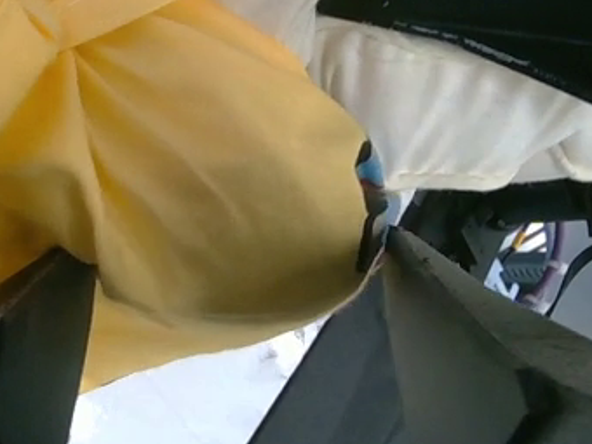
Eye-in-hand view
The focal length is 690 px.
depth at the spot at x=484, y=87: 15 centimeters
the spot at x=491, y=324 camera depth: 9 centimeters
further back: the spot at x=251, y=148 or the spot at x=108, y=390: the spot at x=108, y=390
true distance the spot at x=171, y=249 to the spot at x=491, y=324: 6 centimeters
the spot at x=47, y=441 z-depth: 11 centimeters
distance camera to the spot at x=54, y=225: 12 centimeters
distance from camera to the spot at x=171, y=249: 12 centimeters
